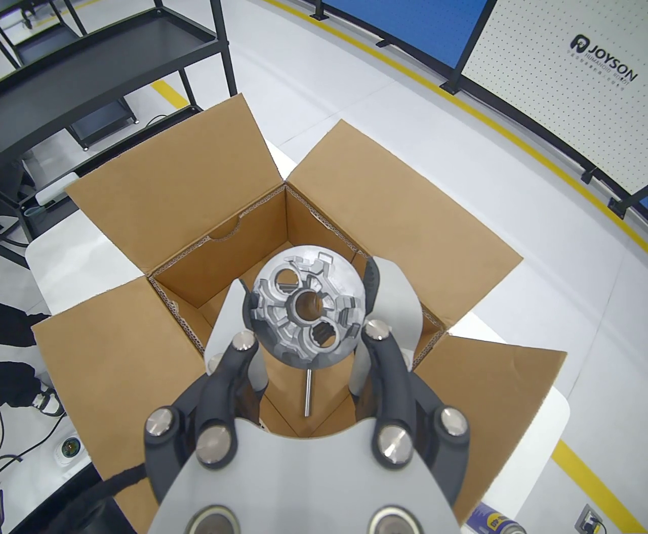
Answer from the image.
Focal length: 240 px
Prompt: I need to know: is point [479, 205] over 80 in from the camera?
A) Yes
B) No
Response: B

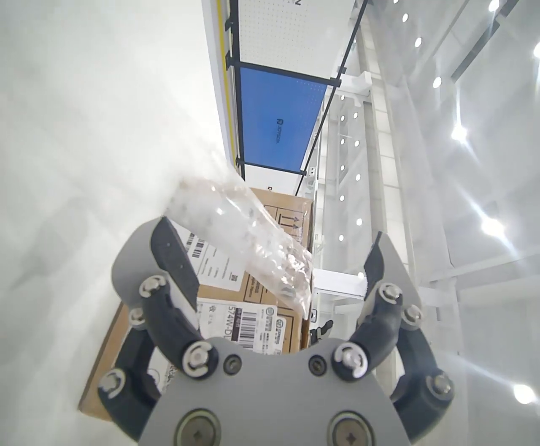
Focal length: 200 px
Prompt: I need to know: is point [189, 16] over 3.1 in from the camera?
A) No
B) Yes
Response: B

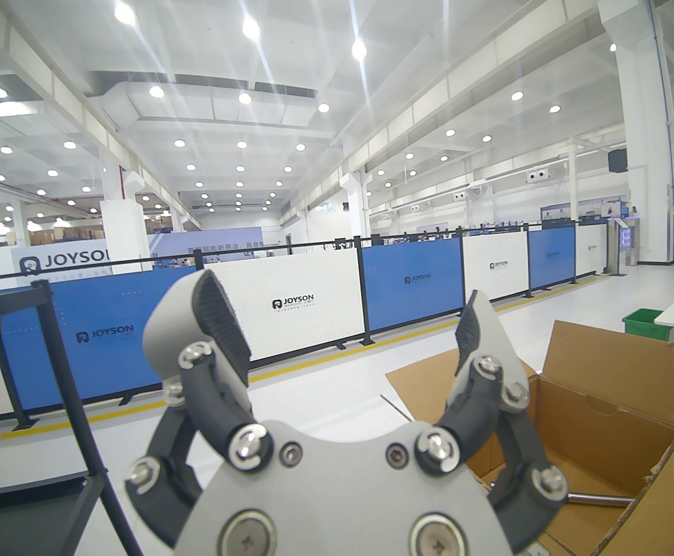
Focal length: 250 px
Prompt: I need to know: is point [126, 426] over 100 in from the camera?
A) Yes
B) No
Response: B

